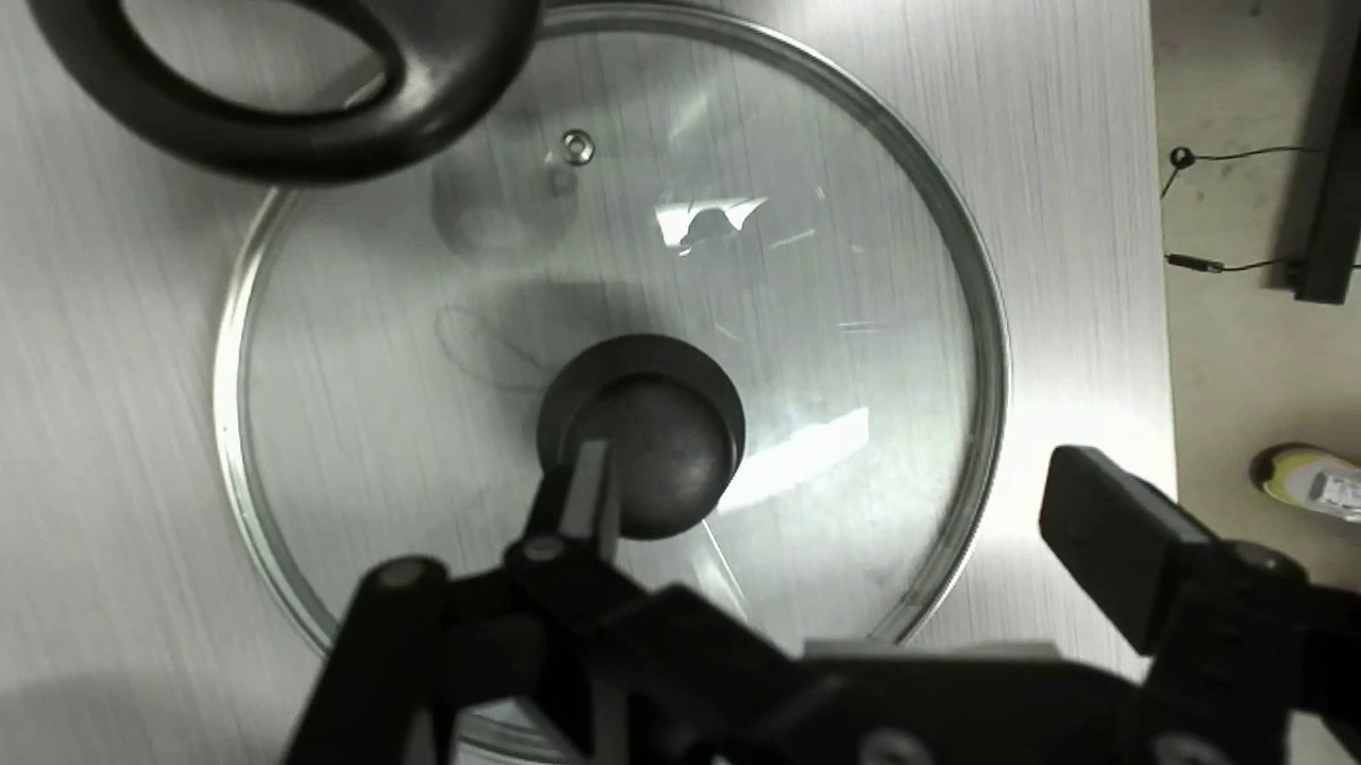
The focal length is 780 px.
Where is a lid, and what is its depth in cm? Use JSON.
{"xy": [687, 194], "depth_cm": 24.4}
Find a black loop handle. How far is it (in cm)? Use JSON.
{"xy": [451, 44], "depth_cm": 12.8}
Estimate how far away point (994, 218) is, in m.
0.259
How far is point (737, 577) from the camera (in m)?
0.271
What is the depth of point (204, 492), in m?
0.243
